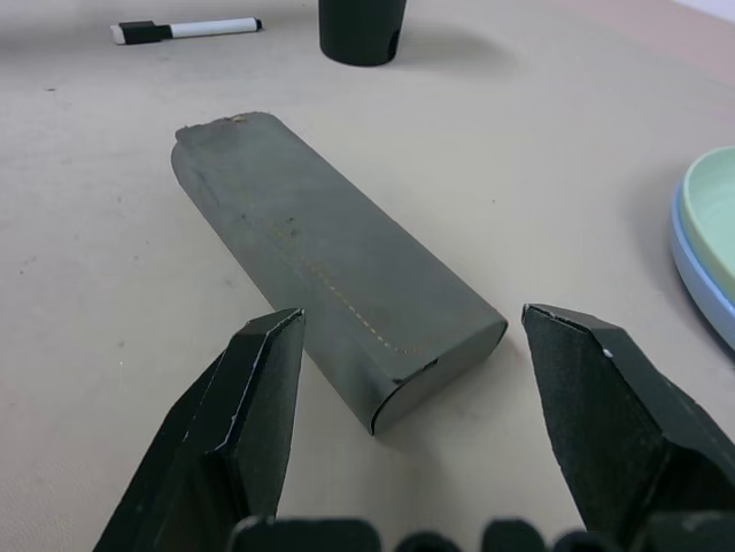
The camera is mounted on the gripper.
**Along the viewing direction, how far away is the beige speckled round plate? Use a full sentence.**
I can't spot any beige speckled round plate.

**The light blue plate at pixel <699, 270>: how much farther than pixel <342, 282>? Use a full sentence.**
Seen from the camera, the light blue plate at pixel <699, 270> lies further off than pixel <342, 282> by about 1.2 in.

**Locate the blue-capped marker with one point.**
I can't spot any blue-capped marker.

